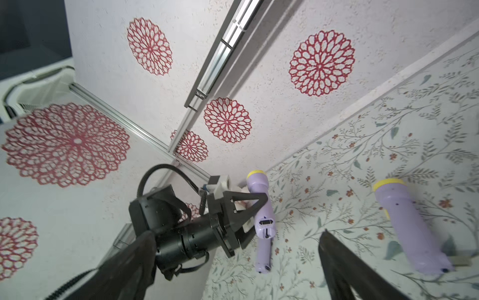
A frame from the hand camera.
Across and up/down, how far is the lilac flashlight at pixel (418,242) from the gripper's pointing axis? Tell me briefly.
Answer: You'd move 0.238 m right and 0.116 m down.
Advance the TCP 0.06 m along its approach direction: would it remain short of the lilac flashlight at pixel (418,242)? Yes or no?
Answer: Yes
